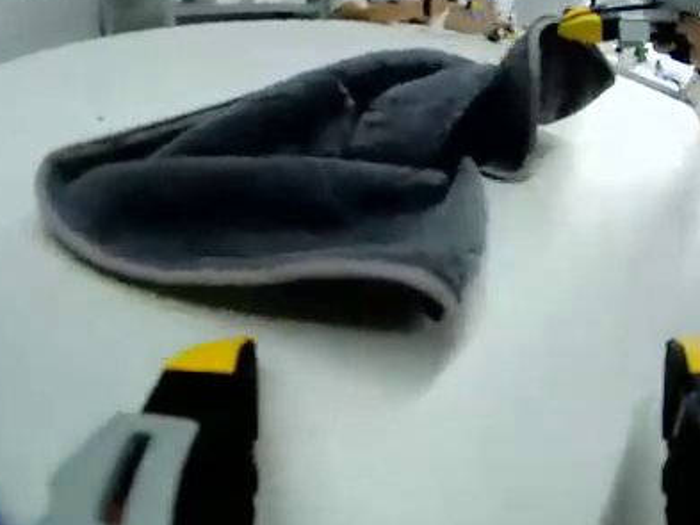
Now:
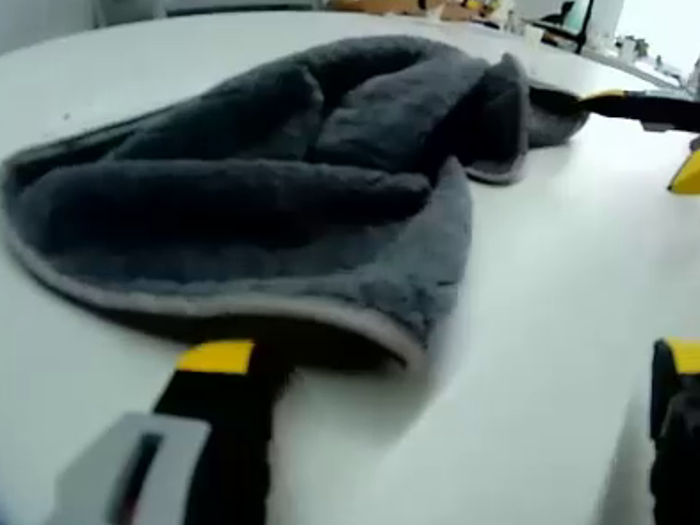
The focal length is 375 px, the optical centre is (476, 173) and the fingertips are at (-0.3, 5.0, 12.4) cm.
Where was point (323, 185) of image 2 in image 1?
[357, 179]
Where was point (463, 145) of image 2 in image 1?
[478, 144]
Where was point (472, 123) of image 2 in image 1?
[485, 123]
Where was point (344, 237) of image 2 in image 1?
[377, 222]
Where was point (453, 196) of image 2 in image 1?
[469, 190]
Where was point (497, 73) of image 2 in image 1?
[510, 80]
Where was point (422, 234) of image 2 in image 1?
[444, 221]
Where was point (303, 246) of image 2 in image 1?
[341, 229]
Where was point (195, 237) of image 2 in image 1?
[241, 223]
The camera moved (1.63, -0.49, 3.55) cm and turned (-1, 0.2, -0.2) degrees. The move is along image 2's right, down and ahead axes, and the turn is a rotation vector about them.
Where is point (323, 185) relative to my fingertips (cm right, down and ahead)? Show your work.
Same point in image 1: (357, 179)
Lens distortion: too large to triangulate
Depth ≈ 17.2 cm
Right of the camera ≈ -7.4 cm
Down from the camera ≈ 0.6 cm
Offset = (right, down, depth) - fingertips = (-7.4, 0.6, 17.2) - (-0.3, 5.0, 12.4) = (-7.1, -4.4, 4.8) cm
If I closed now, would that point be between the fingertips? no
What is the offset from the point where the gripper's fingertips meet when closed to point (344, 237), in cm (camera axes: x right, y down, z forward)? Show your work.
Same point in image 1: (377, 222)
Lens distortion: too large to triangulate
Depth ≈ 17.5 cm
Right of the camera ≈ -6.5 cm
Down from the camera ≈ 3.2 cm
Offset = (right, down, depth) - fingertips = (-6.5, 3.2, 17.5) - (-0.3, 5.0, 12.4) = (-6.2, -1.8, 5.1) cm
If I closed now, would that point be between the fingertips? no
